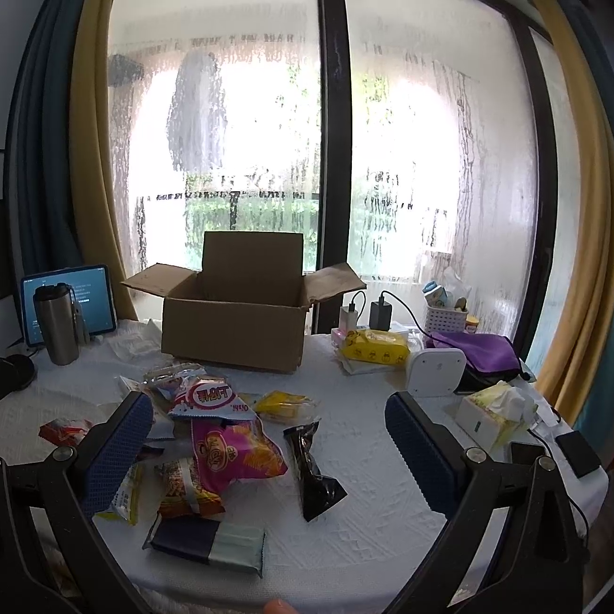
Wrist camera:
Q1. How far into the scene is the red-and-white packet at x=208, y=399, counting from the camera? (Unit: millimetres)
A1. Roughly 350 mm from the viewpoint.

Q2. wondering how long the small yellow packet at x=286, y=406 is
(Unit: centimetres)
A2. 9.4 cm or so.

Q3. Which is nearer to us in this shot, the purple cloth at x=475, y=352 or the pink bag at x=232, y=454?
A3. The pink bag is in front.

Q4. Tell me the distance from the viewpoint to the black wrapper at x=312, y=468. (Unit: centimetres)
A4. Somewhere near 29.0 cm.

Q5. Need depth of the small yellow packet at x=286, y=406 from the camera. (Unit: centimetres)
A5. Looks like 39.7 cm.

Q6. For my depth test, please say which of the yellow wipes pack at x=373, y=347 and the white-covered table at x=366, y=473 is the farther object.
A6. The yellow wipes pack, it's more distant.

